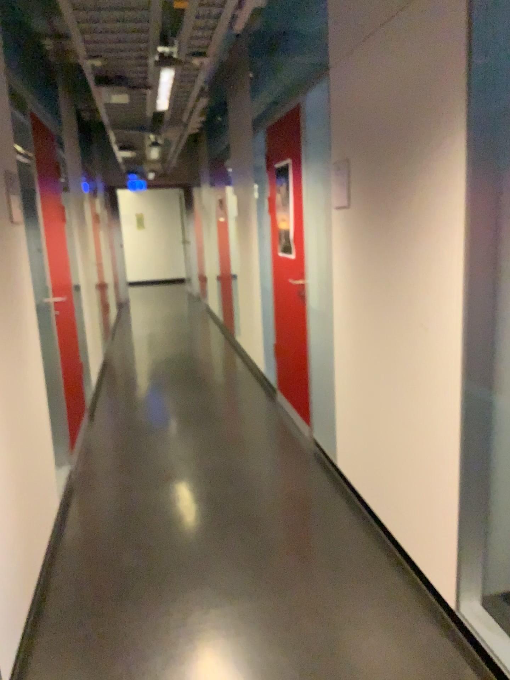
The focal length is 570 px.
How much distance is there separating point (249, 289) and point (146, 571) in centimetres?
277

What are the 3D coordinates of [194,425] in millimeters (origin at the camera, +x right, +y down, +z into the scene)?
(-438, 676, 4191)

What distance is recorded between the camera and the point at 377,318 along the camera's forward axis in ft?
8.09

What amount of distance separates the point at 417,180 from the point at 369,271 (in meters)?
0.59

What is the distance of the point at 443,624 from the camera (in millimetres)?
2096

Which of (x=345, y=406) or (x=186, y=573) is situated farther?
(x=345, y=406)

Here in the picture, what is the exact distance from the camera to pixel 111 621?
2164 millimetres

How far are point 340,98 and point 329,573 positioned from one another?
2069 millimetres

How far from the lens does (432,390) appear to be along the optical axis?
6.62 ft

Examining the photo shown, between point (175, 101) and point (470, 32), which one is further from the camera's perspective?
point (175, 101)

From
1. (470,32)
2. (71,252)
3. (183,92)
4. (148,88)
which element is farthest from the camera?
(71,252)

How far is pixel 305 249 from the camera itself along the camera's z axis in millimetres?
3461

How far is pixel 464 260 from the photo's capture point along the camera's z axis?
176 cm

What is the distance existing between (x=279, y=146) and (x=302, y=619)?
9.89 feet

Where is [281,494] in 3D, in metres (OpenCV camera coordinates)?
(0.15, 0.88, 3.11)

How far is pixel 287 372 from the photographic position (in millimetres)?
4027

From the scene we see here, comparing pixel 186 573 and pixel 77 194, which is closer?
pixel 186 573

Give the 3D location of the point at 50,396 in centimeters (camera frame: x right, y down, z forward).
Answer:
(-112, 35, 315)

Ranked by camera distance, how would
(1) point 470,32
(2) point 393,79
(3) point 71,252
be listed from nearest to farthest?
(1) point 470,32, (2) point 393,79, (3) point 71,252

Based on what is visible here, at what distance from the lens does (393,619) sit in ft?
6.93

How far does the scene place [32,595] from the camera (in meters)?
2.32

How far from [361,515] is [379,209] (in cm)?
148

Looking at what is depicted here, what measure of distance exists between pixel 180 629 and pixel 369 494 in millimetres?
1065
